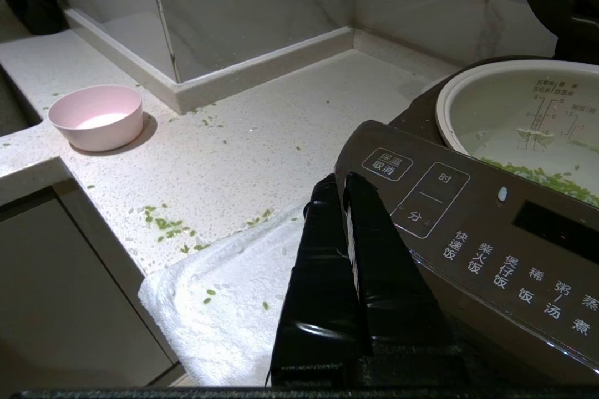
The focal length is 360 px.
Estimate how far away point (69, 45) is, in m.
0.727
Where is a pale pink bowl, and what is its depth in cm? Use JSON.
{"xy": [96, 115], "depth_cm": 53.3}
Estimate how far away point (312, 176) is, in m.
0.463
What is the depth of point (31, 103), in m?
0.573
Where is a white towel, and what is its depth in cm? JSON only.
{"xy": [219, 331], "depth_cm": 30.7}
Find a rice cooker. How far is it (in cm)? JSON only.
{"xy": [557, 226], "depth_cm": 15.0}
